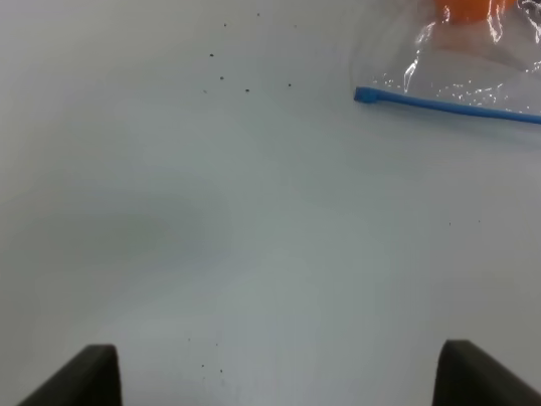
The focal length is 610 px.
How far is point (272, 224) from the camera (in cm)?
39.1
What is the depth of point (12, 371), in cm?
32.9
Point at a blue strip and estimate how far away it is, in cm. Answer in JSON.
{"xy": [367, 95], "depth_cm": 45.9}
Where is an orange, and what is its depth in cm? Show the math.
Location: (476, 10)
Opposite edges: (436, 8), (508, 8)
Size in pixels = 508 - 436 = 72 px
Actual size ≈ 6.0 cm
Distance = focal length · actual size / size in pixels = 610 · 6.0 / 72 = 50.8 cm
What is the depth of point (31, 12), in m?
0.489
